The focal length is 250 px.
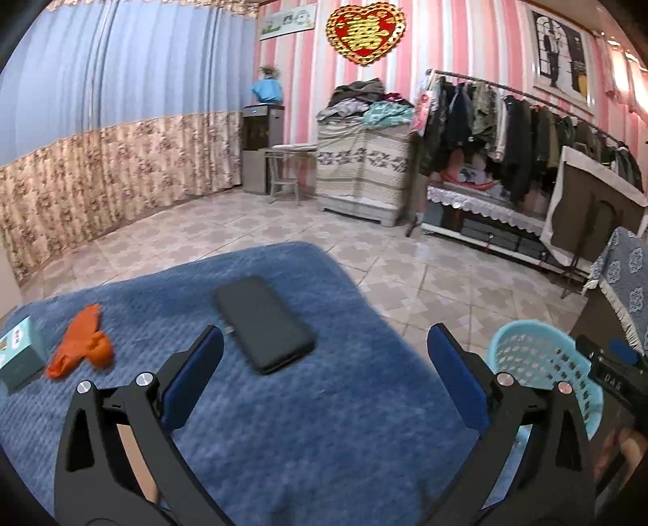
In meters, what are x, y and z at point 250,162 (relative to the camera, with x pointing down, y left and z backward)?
(-1.058, 0.820, -2.584)

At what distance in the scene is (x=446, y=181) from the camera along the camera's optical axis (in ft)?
6.313

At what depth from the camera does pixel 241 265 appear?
1.290 feet

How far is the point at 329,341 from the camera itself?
0.922 ft

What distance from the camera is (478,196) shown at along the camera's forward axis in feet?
5.487

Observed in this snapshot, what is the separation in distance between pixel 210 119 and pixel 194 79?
51.1 cm

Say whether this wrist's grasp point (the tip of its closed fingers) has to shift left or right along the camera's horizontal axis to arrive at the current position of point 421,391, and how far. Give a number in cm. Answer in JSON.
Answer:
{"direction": "right", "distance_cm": 10.4}

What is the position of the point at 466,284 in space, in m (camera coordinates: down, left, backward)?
(0.162, -0.840, -1.297)

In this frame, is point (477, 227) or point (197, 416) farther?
point (477, 227)

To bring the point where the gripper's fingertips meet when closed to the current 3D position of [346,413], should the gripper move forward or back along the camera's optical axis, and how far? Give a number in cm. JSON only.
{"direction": "forward", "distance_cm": 7.2}

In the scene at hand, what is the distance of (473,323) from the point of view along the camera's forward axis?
100.6 centimetres

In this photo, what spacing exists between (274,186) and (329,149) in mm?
852

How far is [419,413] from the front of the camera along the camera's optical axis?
0.652ft

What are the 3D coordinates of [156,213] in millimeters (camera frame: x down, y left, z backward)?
(-445, 1691, -2081)

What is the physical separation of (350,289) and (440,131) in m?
1.550

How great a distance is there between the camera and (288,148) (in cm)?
207.5

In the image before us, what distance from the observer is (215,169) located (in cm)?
250.4

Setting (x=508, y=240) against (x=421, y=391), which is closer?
(x=421, y=391)

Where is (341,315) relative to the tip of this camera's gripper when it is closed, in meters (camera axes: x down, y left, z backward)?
(0.042, -0.023, -0.190)

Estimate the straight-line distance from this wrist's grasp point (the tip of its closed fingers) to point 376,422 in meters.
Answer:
0.144

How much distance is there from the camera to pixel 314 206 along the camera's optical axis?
235.7cm

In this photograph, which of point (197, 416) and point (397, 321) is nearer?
point (197, 416)

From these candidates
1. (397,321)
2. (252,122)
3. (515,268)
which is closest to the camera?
(397,321)

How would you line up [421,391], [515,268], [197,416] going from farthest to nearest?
1. [515,268]
2. [421,391]
3. [197,416]

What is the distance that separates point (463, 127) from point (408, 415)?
1.792m

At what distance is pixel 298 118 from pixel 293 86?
1.289 ft

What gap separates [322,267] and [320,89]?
2.481 meters
